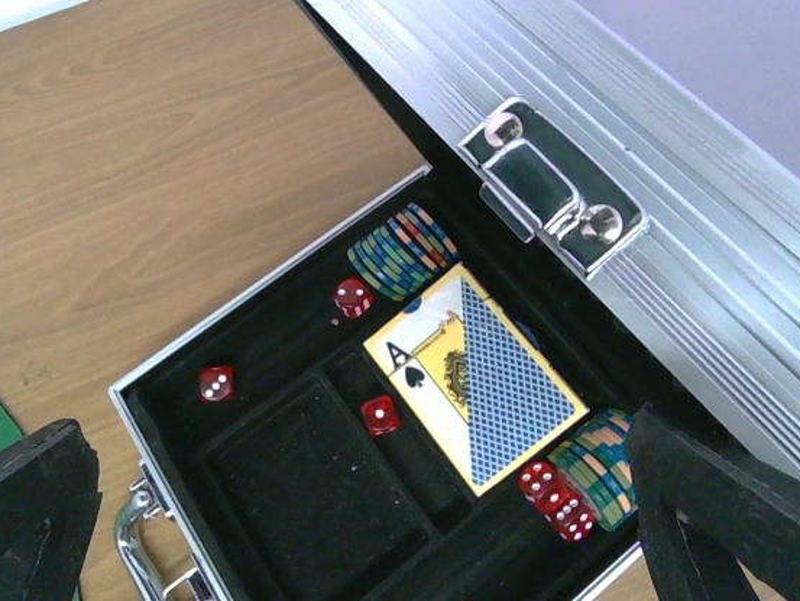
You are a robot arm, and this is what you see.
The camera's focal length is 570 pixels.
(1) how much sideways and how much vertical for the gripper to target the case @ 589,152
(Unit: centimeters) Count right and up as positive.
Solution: 3.6, 4.7
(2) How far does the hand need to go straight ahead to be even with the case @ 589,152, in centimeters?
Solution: 1.6
